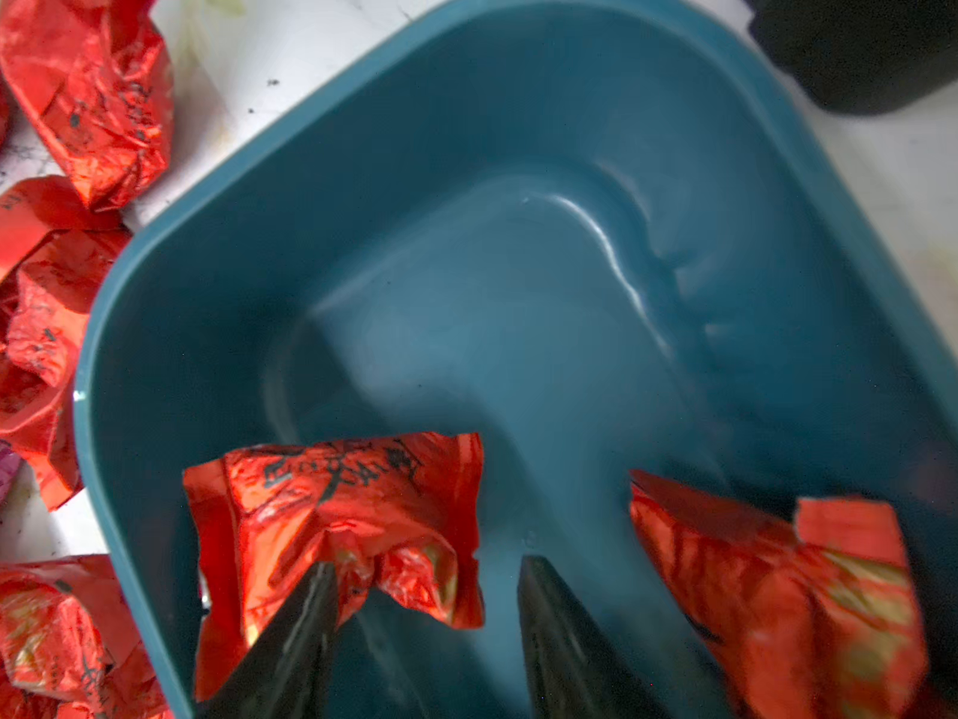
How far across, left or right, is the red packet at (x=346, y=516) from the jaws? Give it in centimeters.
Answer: Left by 2.0cm
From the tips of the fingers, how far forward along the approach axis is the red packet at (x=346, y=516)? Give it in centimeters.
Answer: 1.3cm
